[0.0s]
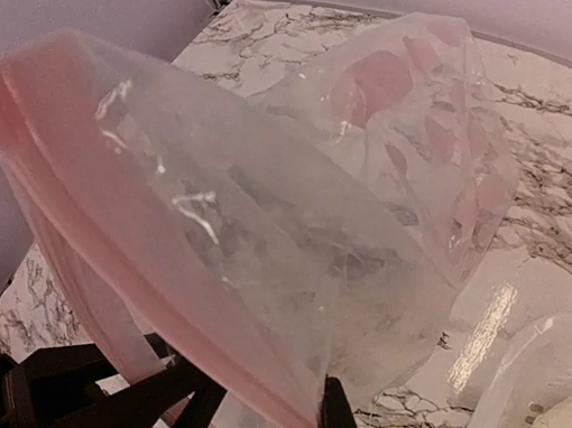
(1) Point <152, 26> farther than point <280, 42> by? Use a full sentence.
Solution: Behind point <280, 42>, at a greater camera distance, sits point <152, 26>, by 111mm.
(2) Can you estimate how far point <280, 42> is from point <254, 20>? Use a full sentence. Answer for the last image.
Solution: The segment joining point <254, 20> and point <280, 42> has a length of 94mm.
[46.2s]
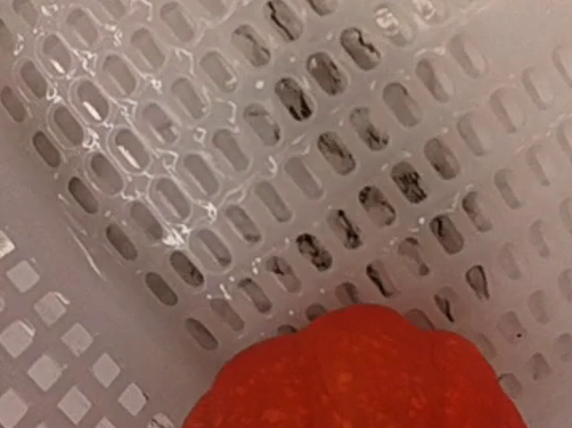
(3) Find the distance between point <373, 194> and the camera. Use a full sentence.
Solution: From the viewpoint of this photo, point <373, 194> is 128mm away.
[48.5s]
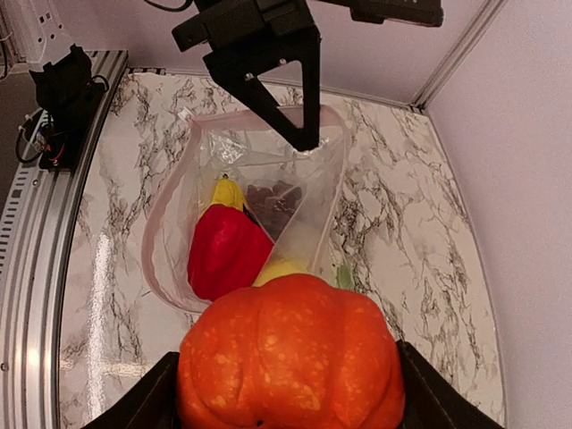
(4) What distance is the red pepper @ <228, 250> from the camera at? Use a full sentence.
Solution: As far as I can tell, the red pepper @ <228, 250> is 259mm from the camera.
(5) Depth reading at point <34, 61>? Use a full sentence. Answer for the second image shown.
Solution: Point <34, 61> appears at a camera distance of 129mm.
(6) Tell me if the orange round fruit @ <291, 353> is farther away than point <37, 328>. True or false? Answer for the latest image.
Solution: False
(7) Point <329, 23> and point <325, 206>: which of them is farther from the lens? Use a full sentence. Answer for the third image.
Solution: For point <329, 23> versus point <325, 206>, the deeper object is point <329, 23>.
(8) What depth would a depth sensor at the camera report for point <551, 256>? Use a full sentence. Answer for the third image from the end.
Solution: The camera sees point <551, 256> at a depth of 258mm.
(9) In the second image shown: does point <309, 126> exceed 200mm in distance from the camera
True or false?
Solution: False
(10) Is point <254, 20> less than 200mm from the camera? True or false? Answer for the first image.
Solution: False
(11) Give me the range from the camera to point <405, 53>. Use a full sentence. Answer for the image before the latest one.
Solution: The range from the camera to point <405, 53> is 119mm.
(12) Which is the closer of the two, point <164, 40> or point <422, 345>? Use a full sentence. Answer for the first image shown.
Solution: Between point <164, 40> and point <422, 345>, the lens is nearest to point <422, 345>.
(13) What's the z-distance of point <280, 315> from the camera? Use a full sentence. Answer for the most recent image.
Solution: From where the picture was taken, point <280, 315> is about 80mm away.
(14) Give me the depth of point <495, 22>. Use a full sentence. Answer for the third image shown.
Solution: The estimated depth of point <495, 22> from the camera is 469mm.
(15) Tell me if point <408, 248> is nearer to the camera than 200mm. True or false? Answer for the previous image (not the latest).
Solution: True
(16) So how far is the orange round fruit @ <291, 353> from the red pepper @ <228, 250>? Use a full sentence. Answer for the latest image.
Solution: The actual distance between the orange round fruit @ <291, 353> and the red pepper @ <228, 250> is close to 195mm.
